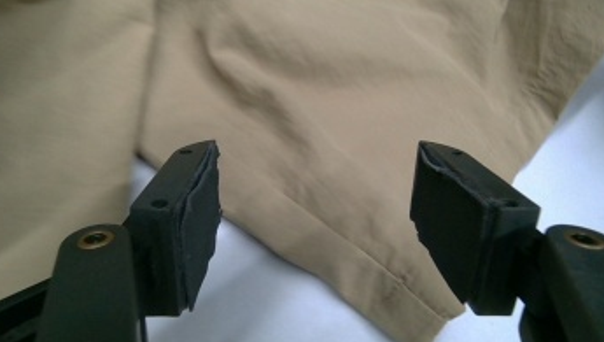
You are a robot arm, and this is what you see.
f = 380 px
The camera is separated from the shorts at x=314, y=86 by 17.4 cm.
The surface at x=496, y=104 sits 21.5 cm from the camera.
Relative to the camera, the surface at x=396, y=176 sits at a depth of 16.8 cm.
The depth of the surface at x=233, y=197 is 13.6 cm.
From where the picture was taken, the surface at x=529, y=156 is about 20.6 cm away.
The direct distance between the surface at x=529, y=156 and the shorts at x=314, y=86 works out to 12.5 cm.
